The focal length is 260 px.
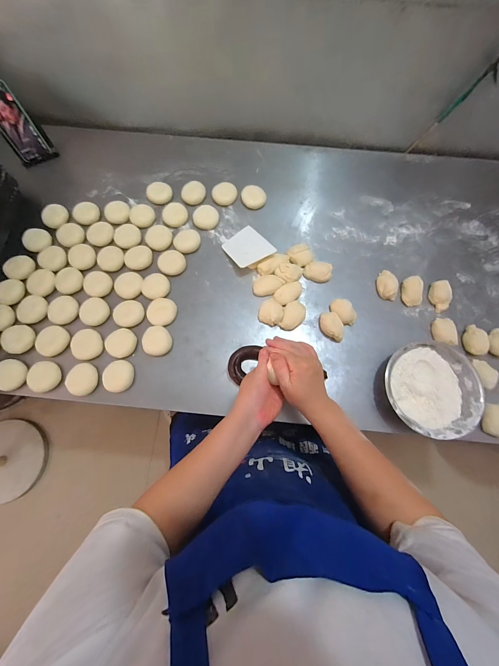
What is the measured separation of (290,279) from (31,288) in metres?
0.618

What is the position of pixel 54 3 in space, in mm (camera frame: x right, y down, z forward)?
(-440, -742, 597)

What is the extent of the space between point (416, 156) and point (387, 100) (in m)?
0.185

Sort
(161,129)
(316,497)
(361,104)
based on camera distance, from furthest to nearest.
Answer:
(161,129), (361,104), (316,497)

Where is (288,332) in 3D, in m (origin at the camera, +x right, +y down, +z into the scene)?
(0.092, 0.000, 0.617)

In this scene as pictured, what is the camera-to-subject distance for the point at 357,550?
0.810ft

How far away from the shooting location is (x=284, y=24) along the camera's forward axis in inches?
23.12

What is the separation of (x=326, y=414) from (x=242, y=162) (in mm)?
730

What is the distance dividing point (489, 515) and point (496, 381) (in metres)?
1.271

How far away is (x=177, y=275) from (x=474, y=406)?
0.704 meters

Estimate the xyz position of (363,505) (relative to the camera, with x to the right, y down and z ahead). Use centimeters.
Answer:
(16.5, 25.0, 38.4)

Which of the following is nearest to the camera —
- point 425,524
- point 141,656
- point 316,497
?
point 141,656

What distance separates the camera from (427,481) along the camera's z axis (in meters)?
1.366

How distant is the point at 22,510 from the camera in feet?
4.155

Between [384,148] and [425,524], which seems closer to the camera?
[425,524]

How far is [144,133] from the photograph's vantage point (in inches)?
31.13

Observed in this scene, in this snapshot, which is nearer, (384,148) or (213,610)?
(213,610)

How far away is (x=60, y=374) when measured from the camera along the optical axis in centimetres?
59.4

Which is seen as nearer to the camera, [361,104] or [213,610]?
[213,610]

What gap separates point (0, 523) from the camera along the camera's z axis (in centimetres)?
121.5

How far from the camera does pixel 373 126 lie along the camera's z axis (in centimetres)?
72.2

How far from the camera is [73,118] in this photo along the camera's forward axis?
0.732m

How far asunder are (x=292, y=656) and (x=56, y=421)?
68.31 inches
